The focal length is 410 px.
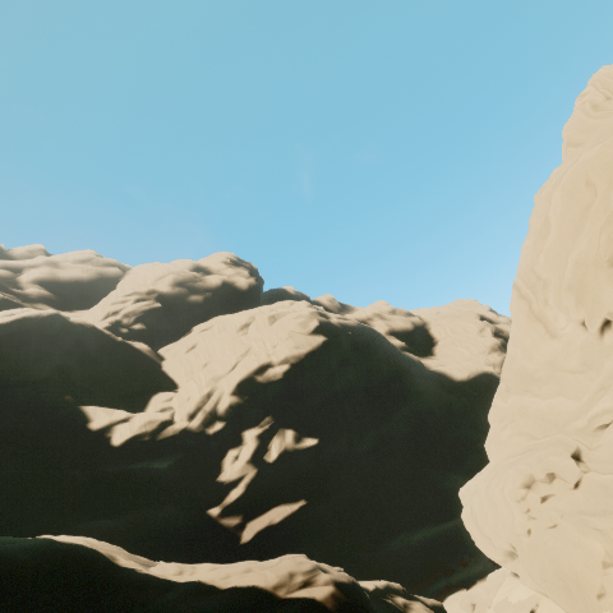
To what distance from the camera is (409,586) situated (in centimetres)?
4345

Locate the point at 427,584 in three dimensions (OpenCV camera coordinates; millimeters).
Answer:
(12719, 28799, 42844)

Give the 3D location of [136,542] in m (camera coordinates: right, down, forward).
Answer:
(-13.53, 18.94, 35.52)

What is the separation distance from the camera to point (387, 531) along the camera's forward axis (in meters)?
43.7

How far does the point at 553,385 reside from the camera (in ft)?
77.6

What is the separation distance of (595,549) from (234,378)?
1502 inches

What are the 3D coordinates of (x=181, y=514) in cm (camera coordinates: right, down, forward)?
(-1124, 1905, 4001)

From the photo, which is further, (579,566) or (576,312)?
(576,312)

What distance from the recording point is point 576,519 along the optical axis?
59.3 feet

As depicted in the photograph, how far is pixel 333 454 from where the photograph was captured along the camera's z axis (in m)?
47.8

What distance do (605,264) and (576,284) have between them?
2.00 m

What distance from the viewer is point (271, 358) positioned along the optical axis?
51.0 metres

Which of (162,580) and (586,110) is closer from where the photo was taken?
(162,580)

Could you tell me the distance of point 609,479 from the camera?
17532 millimetres

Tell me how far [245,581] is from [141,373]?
1951 inches

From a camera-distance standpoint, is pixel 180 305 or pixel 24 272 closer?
pixel 180 305

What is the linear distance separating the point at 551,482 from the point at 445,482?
110 feet

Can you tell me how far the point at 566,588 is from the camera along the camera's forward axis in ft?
57.5

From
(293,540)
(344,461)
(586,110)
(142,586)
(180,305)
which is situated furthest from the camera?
(180,305)

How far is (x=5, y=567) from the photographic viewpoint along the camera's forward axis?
1093cm

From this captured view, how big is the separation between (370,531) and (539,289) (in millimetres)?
31885

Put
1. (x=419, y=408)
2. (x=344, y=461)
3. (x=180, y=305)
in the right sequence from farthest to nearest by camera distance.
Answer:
(x=180, y=305)
(x=419, y=408)
(x=344, y=461)

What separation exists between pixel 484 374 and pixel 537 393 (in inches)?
2046
